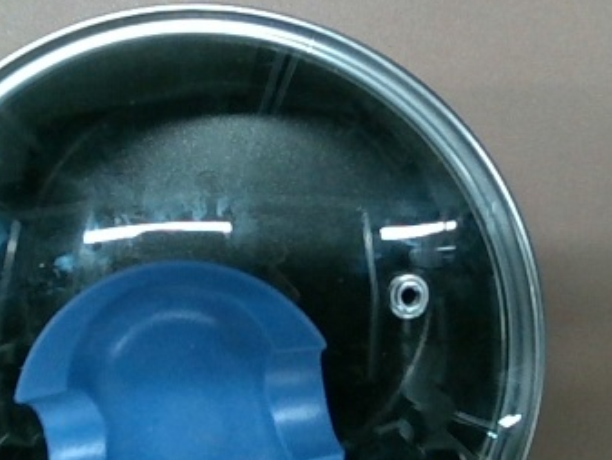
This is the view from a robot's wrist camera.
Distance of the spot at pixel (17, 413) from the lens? About 13.3 cm
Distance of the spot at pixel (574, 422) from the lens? About 27.4 cm
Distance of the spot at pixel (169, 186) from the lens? About 21.2 cm
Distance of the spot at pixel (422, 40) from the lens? About 25.2 cm
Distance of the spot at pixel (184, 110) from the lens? About 20.2 cm
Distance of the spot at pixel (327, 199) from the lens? About 21.5 cm
